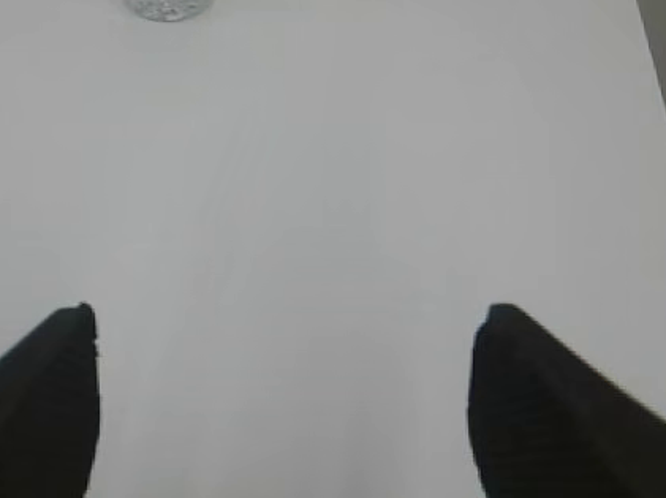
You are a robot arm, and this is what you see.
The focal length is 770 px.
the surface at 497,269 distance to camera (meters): 0.406
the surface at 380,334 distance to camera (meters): 0.378
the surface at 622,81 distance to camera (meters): 0.490
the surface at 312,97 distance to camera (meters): 0.452
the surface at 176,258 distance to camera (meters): 0.384
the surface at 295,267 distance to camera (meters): 0.391
